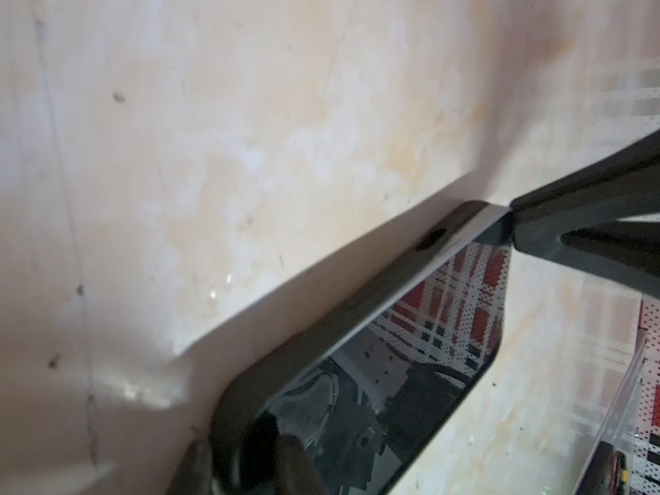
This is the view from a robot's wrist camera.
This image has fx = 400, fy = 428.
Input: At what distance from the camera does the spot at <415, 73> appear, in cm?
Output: Roughly 13.7 cm
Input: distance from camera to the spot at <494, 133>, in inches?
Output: Roughly 7.4 in
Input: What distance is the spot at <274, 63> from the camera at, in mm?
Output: Roughly 92 mm
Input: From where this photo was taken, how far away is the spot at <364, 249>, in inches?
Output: Roughly 5.2 in
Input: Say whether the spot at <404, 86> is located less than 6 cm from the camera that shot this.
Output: No
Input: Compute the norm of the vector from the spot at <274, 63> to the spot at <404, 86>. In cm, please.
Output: Roughly 5.5 cm
